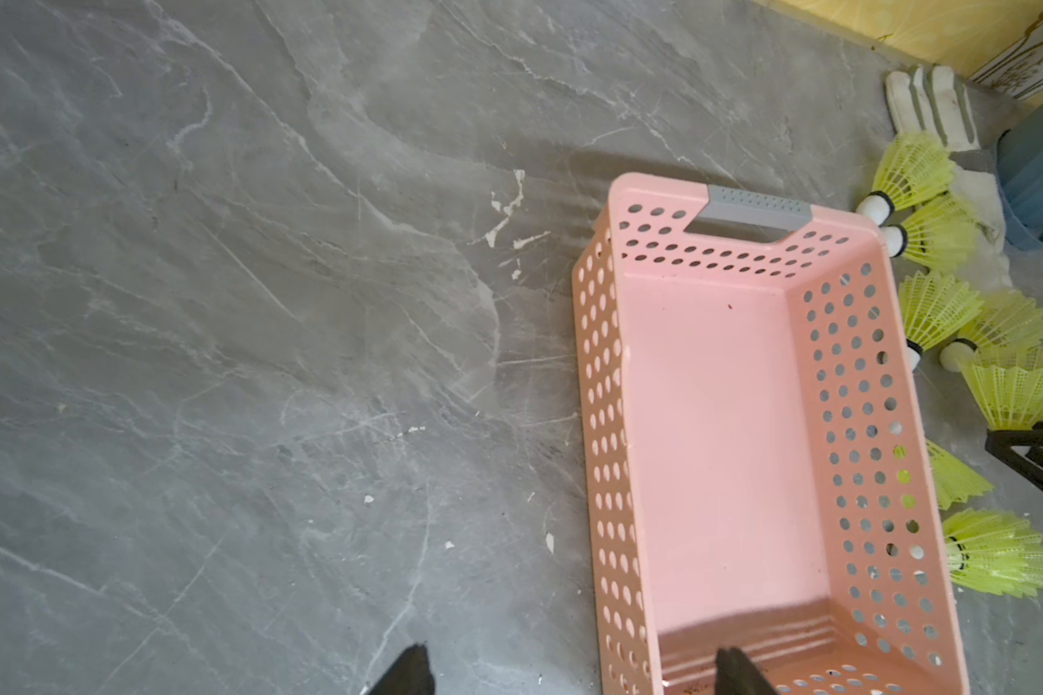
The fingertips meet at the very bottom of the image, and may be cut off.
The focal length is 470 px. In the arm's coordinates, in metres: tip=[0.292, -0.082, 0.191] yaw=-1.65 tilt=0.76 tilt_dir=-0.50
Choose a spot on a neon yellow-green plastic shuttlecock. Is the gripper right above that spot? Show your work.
Neon yellow-green plastic shuttlecock: pixel (994, 547)
Spot straight below the gripper: (446, 574)
Offset right in the image ≈ 0.403 m
Offset up in the image ≈ 0.006 m
Image right, in the arm's axes = (cos(yaw), sin(yaw)) = (cos(-1.65), sin(-1.65)) = (-0.079, -0.997)
Image up, in the arm's axes = (-sin(yaw), cos(yaw)) = (0.997, -0.079)
Move = offset right × image right + offset up × image up = 0.403 × (-0.079, -0.997) + 0.006 × (0.997, -0.079) = (-0.026, -0.402) m
Target = tip + move = (0.292, -0.082) + (-0.026, -0.402) = (0.266, -0.484) m
Distance to move = √((-0.026)² + (-0.402)²) = 0.403 m
Lined up (within 0.02 m)? 0.403 ≥ 0.02, so no
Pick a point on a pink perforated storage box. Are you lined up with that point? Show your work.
Pink perforated storage box: pixel (765, 523)
Spot straight below the gripper: (446, 574)
Offset right in the image ≈ 0.227 m
Offset up in the image ≈ 0.024 m
Image right, in the arm's axes = (cos(yaw), sin(yaw)) = (cos(-1.65), sin(-1.65)) = (-0.079, -0.997)
Image up, in the arm's axes = (-sin(yaw), cos(yaw)) = (0.997, -0.079)
Move = offset right × image right + offset up × image up = 0.227 × (-0.079, -0.997) + 0.024 × (0.997, -0.079) = (0.006, -0.228) m
Target = tip + move = (0.292, -0.082) + (0.006, -0.228) = (0.298, -0.310) m
Distance to move = √(0.006² + (-0.228)²) = 0.228 m
Lined up (within 0.02 m)? 0.228 ≥ 0.02, so no
